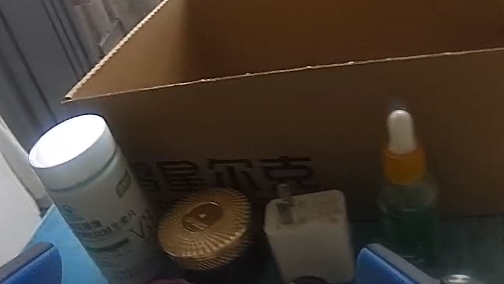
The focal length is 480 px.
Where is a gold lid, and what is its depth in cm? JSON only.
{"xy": [206, 229], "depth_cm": 26.9}
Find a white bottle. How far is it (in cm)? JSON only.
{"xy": [81, 168], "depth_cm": 25.8}
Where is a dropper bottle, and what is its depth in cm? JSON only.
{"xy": [409, 194], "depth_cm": 21.5}
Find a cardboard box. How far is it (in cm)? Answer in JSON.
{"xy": [266, 75], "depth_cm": 24.4}
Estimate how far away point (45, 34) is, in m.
1.285
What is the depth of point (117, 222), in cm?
28.0
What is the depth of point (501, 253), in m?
0.229
